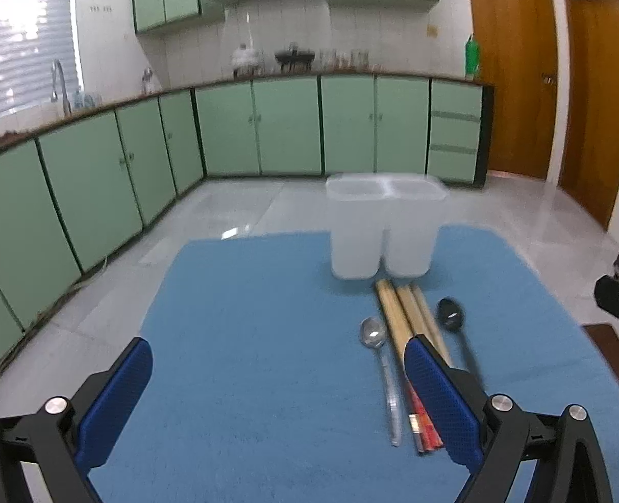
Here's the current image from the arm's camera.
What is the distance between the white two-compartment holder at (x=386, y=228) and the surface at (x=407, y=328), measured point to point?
124 mm
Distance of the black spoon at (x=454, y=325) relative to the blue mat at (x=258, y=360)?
223 mm
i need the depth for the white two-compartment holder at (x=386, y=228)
381 mm
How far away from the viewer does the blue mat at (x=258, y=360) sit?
313 mm
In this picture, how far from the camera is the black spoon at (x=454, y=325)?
327 mm
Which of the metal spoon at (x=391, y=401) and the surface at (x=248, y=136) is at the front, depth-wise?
the metal spoon at (x=391, y=401)
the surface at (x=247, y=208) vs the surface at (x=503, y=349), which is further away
the surface at (x=247, y=208)
